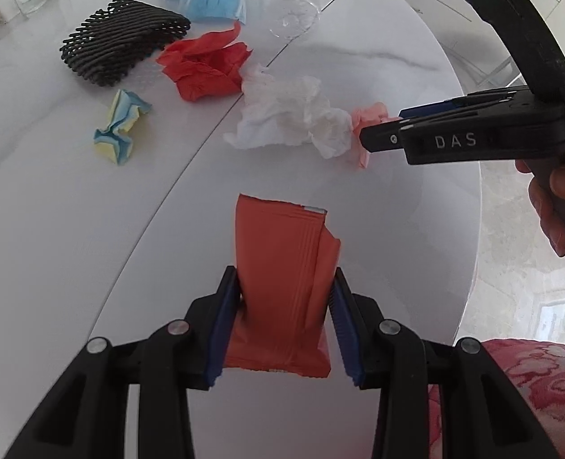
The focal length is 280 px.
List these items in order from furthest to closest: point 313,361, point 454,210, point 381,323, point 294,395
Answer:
point 454,210
point 294,395
point 313,361
point 381,323

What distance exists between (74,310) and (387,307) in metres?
0.229

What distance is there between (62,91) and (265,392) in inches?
13.39

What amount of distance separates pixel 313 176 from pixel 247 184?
1.92 inches

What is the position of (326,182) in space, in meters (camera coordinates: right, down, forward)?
(0.032, -0.035, 0.199)

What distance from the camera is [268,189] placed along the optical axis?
0.633 feet

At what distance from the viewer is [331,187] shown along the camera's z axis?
19.8cm

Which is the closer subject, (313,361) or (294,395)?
(313,361)

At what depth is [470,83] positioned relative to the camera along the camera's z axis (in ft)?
4.355

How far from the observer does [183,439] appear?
0.141ft

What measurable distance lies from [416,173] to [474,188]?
7.1cm

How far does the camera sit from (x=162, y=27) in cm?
19.5

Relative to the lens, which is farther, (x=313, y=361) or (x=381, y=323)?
(x=313, y=361)

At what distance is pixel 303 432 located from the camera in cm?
15.4

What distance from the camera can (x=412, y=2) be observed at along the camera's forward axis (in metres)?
1.190

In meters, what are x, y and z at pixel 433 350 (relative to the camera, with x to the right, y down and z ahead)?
(0.047, 0.039, 0.072)

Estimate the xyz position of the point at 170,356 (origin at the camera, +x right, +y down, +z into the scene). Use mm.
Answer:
(-30, 35, 65)

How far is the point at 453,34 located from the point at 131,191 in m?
2.091

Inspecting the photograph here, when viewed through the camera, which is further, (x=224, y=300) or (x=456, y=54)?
(x=456, y=54)

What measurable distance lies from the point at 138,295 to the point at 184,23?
0.836 feet

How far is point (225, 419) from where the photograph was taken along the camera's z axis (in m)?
0.151

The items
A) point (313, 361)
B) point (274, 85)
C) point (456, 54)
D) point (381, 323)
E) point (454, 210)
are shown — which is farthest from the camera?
point (456, 54)

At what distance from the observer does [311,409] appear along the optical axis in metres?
0.159
